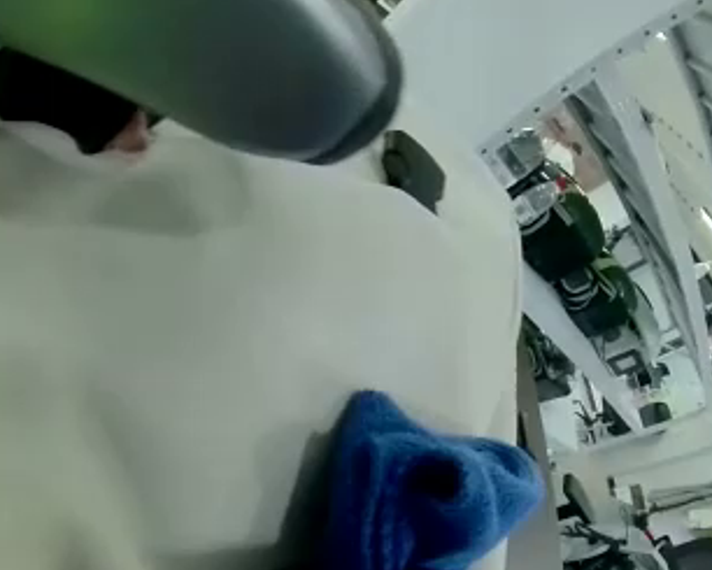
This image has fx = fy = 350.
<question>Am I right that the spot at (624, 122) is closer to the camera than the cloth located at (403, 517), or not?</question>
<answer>No</answer>
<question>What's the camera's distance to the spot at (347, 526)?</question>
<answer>0.072 m</answer>
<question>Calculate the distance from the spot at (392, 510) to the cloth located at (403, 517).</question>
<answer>0.004 m</answer>
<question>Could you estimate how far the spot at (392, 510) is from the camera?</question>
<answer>0.075 m</answer>
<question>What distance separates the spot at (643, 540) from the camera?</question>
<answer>0.559 m</answer>
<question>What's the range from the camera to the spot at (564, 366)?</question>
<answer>1.470 m</answer>
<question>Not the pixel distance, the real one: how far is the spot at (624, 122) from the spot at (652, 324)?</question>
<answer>1.028 m</answer>
